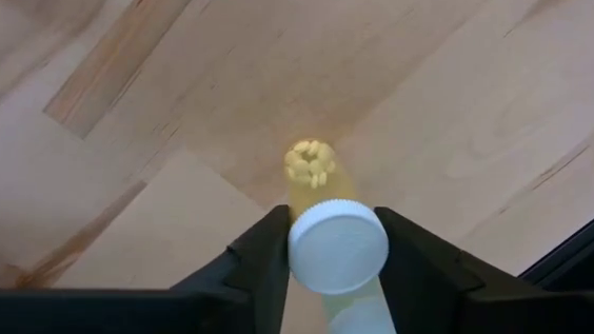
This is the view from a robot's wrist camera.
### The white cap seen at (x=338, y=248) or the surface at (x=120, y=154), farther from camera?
The surface at (x=120, y=154).

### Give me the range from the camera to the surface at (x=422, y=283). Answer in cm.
Around 7.0 cm.

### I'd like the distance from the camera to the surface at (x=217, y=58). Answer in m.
Around 0.131 m.

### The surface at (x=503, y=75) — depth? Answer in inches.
Around 5.8 in.

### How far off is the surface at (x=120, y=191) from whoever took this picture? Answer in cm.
Around 14.9 cm.

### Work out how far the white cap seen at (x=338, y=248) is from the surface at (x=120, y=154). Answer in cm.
Around 10.4 cm.

